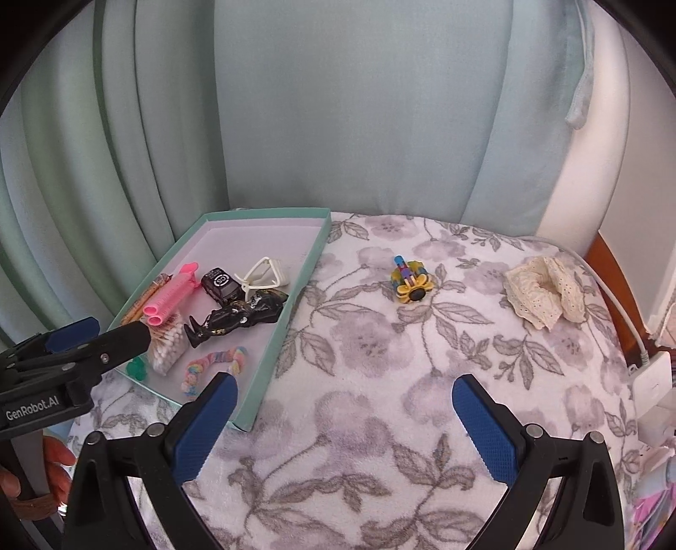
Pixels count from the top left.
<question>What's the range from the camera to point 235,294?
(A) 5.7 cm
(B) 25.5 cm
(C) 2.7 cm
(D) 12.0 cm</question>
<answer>B</answer>
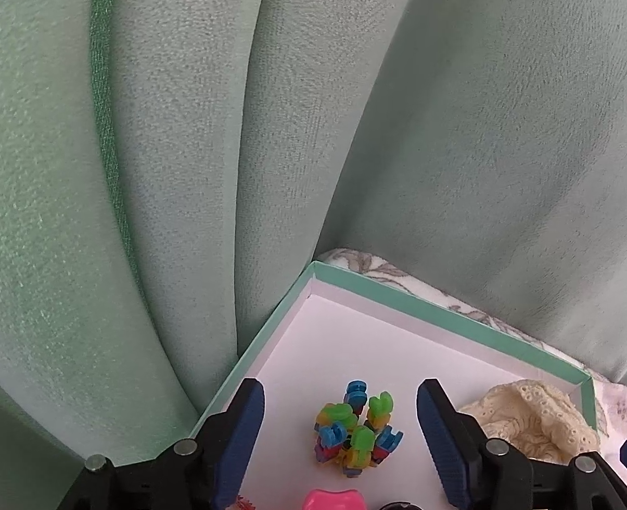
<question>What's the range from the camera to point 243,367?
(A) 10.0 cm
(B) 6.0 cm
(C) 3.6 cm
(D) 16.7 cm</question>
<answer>D</answer>
